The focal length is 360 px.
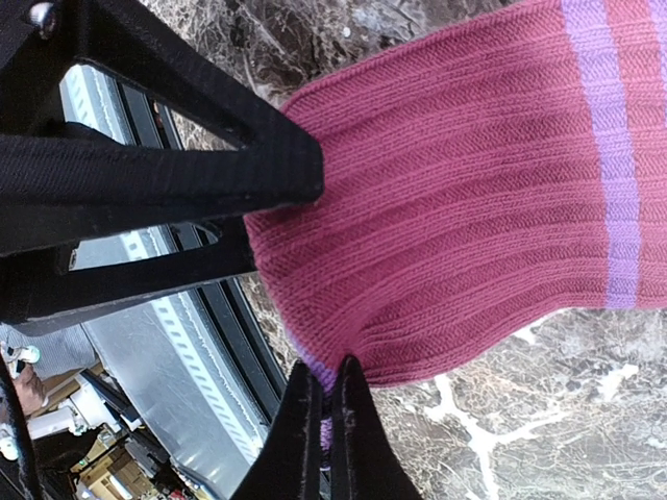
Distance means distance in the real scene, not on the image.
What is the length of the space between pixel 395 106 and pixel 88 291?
0.088 m

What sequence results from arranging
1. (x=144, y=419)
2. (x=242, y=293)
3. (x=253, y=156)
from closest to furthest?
1. (x=253, y=156)
2. (x=242, y=293)
3. (x=144, y=419)

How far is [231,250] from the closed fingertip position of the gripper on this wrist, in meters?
0.043

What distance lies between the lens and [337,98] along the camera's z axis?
0.266 ft

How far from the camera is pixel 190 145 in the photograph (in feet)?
0.536

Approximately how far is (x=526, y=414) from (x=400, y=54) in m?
0.139

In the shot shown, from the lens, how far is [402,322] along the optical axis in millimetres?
90

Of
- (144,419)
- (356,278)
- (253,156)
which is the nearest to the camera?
(253,156)

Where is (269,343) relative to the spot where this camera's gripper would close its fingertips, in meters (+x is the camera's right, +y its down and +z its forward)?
(-0.031, 0.022, 0.116)

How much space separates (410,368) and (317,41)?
10.8 centimetres

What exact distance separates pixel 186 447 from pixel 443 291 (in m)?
0.534

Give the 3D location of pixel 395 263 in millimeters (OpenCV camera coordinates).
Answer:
(18, 3, 87)

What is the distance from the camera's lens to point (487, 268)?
3.42 inches

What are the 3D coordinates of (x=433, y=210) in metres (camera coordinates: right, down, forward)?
(0.027, -0.010, 0.086)

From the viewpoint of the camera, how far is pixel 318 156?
7.2cm

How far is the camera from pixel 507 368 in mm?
118

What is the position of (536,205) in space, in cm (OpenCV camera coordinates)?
(5.2, -1.1, 7.7)

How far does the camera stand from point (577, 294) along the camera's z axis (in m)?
0.082

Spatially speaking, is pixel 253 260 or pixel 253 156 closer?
pixel 253 156

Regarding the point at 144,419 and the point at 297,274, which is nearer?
the point at 297,274

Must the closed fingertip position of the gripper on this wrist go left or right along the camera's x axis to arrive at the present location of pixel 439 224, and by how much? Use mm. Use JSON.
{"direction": "right", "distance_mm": 28}

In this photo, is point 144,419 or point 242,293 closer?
point 242,293

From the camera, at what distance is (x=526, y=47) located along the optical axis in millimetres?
62

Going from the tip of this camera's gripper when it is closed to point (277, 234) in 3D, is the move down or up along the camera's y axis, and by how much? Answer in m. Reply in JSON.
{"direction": "up", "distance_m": 0.033}

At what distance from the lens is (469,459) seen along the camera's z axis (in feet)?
0.486

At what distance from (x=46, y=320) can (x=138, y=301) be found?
2.6cm
